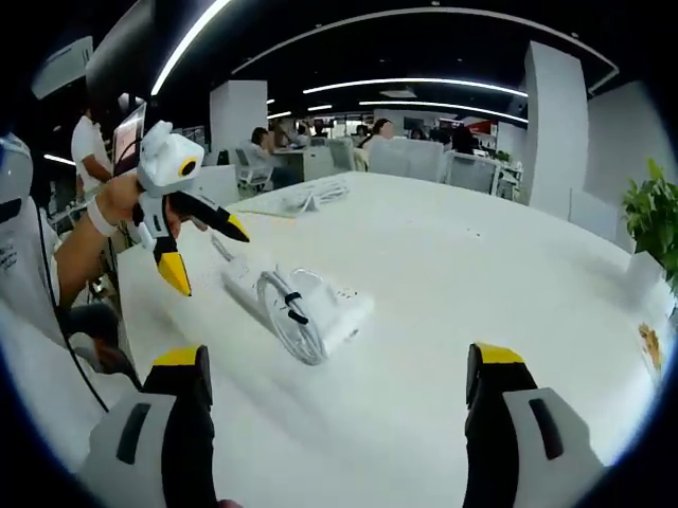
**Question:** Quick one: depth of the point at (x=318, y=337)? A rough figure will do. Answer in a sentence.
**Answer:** The point at (x=318, y=337) lies at roughly 0.12 m from the camera.

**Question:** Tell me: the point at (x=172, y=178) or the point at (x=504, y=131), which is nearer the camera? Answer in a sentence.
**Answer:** Checking the point at (x=172, y=178) against the point at (x=504, y=131), the one with less depth is the point at (x=172, y=178).

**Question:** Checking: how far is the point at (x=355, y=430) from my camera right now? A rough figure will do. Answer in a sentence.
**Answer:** The scene depth at the point at (x=355, y=430) is 0.13 m.

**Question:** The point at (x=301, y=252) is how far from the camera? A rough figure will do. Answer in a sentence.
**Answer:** The range from the camera to the point at (x=301, y=252) is 0.38 m.

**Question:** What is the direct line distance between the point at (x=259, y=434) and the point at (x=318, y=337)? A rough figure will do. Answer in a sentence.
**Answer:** The point at (x=318, y=337) lies at a distance from the point at (x=259, y=434) of about 0.11 m.

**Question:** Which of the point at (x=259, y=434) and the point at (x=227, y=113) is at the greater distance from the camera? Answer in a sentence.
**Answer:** Of the point at (x=259, y=434) and the point at (x=227, y=113), the more remote from the camera is the point at (x=227, y=113).

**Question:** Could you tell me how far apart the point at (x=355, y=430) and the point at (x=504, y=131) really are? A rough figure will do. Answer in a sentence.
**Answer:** From the point at (x=355, y=430) to the point at (x=504, y=131) it is 5.54 m.

